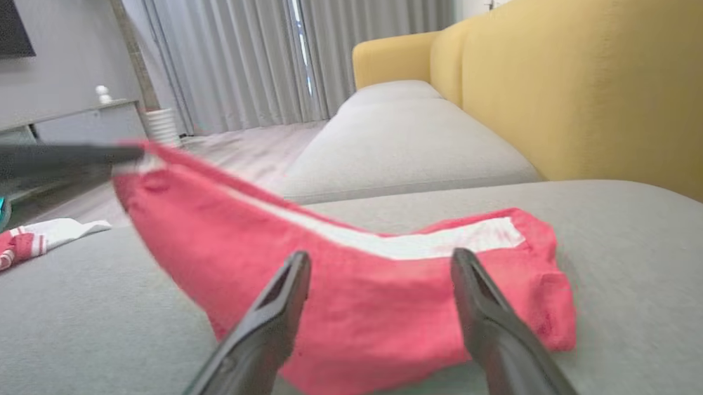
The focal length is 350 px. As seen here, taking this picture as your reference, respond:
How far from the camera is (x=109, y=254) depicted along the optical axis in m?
0.43

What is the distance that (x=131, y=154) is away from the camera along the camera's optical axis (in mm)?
236

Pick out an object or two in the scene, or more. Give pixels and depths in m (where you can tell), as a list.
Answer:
- garment [359, 303]
- yellow backrest [612, 65]: 0.518 m

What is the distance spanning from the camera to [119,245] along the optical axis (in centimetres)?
45.8

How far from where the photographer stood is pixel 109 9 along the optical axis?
319.5 centimetres

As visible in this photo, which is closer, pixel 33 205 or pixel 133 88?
pixel 33 205

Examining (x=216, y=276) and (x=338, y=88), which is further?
(x=338, y=88)

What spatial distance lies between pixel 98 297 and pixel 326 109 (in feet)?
11.89

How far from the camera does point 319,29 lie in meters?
3.56

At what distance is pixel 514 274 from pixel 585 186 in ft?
1.03

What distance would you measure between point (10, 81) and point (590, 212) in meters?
3.15

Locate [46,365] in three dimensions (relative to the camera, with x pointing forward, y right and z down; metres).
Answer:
(0.262, -0.238, 0.131)

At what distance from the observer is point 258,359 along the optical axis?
7.2 centimetres

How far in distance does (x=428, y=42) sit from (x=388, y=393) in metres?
2.80

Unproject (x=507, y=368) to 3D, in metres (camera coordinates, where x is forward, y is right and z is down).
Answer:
(0.064, 0.031, 0.034)

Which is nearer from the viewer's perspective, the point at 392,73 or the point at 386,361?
the point at 386,361

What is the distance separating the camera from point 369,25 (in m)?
3.50

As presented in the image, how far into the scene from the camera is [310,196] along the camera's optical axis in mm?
679
